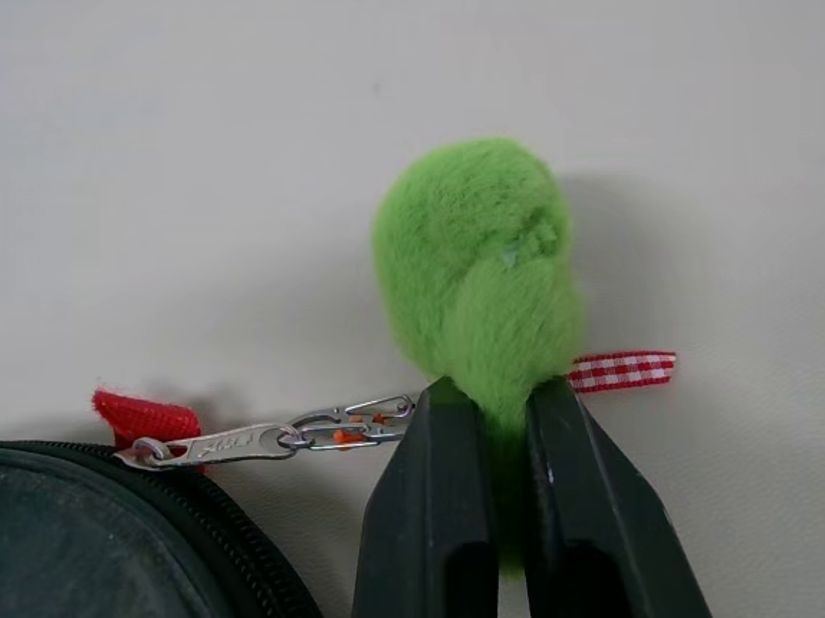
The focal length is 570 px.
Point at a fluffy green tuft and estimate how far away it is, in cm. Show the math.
Pixel: (473, 227)
Edge pixels: (404, 351), (580, 328)
Apparent size = sqrt((580 - 404)**2 + (351 - 328)**2) = 177 px
True size ~ 2.8 cm
Distance from the camera = focal length * true size / apparent size = 570 * 2.8 / 177 = 9.0 cm
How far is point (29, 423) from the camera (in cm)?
13.9
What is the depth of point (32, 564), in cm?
10.8
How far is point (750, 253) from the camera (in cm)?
11.6
